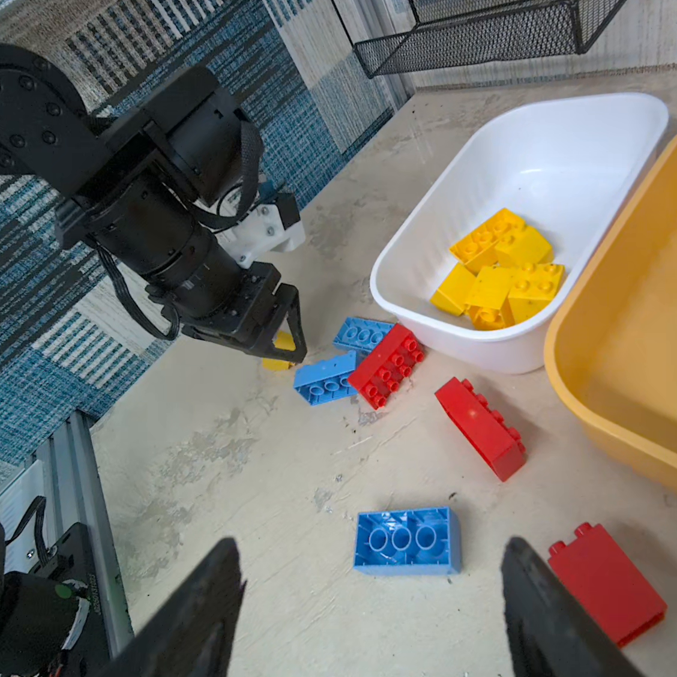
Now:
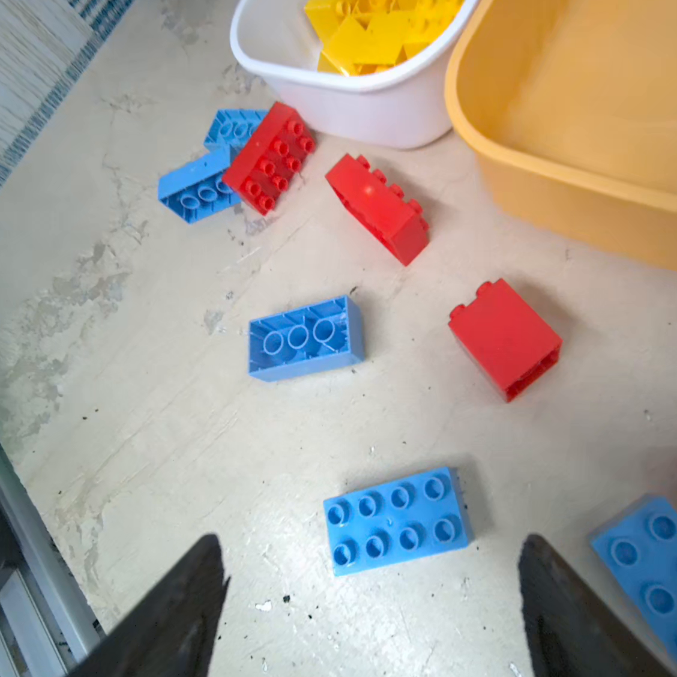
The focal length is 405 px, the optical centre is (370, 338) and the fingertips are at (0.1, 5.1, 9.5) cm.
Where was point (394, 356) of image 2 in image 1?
[491, 574]
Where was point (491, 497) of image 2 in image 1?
out of view
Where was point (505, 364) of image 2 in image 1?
[607, 616]
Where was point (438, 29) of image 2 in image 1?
[538, 295]
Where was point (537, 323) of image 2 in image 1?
[639, 581]
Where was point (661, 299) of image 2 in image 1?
out of view
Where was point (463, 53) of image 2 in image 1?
[560, 325]
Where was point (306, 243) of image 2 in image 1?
[411, 442]
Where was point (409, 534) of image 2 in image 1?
out of view
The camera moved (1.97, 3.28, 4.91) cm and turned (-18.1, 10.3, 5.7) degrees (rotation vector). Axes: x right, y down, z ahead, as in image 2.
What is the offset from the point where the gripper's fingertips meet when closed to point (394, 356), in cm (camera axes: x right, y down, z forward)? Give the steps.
Match in image 1: (491, 574)
Lens distortion: small, but non-square pixels can throw off triangulation
Estimated depth ≈ 22.9 cm
Right of the camera = (x − centre x) × depth ÷ focal length = (394 − 370) × 22.9 ÷ 405 = 1.4 cm
Down from the camera = (y − centre y) × depth ÷ focal length = (356 − 338) × 22.9 ÷ 405 = 1.0 cm
Offset = (right, down, depth) − fingertips = (1.4, 1.0, 22.9) − (0.1, 5.1, 9.5) = (1.3, -4.1, 13.4) cm
Would closing now pinch that exact spot? no
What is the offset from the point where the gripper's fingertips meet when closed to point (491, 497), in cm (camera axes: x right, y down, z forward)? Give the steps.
Match in image 1: out of view, so can't triangulate
Estimated depth ≈ 19.1 cm
Right of the camera ≈ 5.7 cm
Down from the camera ≈ 7.0 cm
Offset = (right, down, depth) − fingertips = (5.7, 7.0, 19.1) − (0.1, 5.1, 9.5) = (5.6, 1.9, 9.6) cm
Would closing now pinch that exact spot? no
